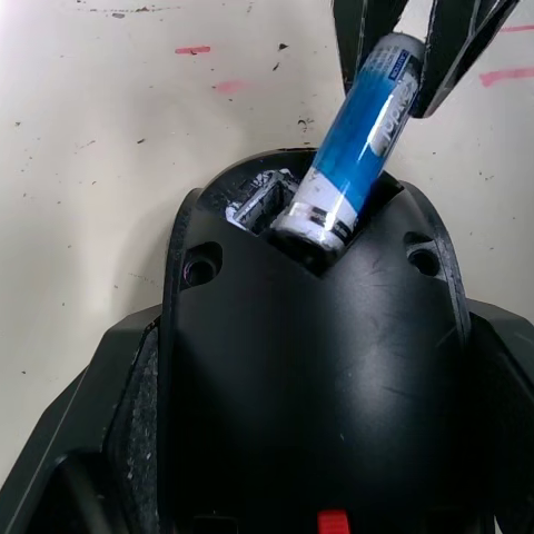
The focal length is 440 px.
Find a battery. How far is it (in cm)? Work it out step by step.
Position in the image: (324, 208)
Endpoints: (331, 127), (386, 158)
Span in pixels = sqrt((386 - 331)^2 + (158 - 127)^2) = 63 px
Physical span: about 1.3 cm
Depth = focal length * physical span / span in pixels = 440 * 1.3 / 63 = 9.1 cm
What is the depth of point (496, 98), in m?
0.13
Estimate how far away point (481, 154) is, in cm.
12.2
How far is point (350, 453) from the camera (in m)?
0.07
